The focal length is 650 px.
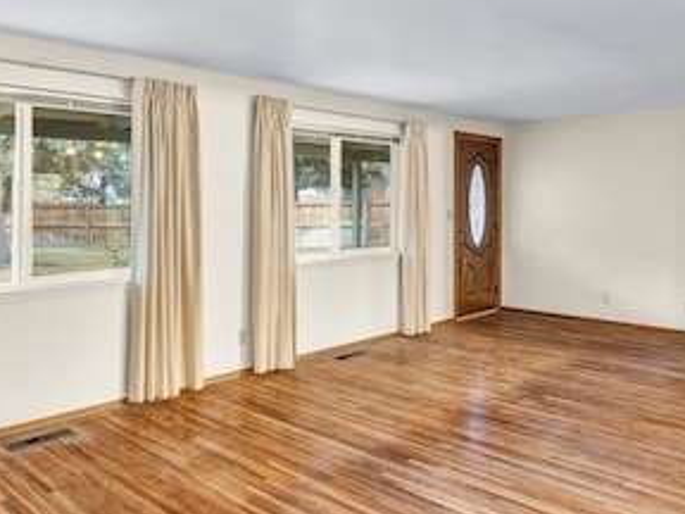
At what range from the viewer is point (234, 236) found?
16.3 ft

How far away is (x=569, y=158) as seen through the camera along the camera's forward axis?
749cm

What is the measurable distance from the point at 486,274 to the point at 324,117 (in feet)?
10.6

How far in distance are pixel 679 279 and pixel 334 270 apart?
359 cm

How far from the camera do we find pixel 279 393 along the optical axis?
467cm

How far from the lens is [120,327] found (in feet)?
14.1

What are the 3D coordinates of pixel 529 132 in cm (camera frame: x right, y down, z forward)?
(218, -151, 780)

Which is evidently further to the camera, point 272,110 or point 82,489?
point 272,110

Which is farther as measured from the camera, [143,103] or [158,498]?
[143,103]

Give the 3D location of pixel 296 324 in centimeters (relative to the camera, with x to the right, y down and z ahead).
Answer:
(-41, 55, 551)

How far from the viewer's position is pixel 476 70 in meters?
4.66

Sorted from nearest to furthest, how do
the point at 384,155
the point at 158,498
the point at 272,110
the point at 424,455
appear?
the point at 158,498 → the point at 424,455 → the point at 272,110 → the point at 384,155

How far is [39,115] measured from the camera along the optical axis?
3.81 m

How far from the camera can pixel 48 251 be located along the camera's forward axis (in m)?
3.95

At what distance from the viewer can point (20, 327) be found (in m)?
3.78

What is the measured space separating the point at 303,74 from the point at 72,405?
2779mm

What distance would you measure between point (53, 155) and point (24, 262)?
686mm

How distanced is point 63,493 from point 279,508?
3.33 ft

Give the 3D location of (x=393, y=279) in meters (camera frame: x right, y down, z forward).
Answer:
(0.48, 0.20, 6.58)

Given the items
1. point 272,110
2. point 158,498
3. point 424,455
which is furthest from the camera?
point 272,110

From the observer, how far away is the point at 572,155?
7470mm

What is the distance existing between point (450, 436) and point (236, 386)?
168 cm

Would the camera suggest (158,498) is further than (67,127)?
No
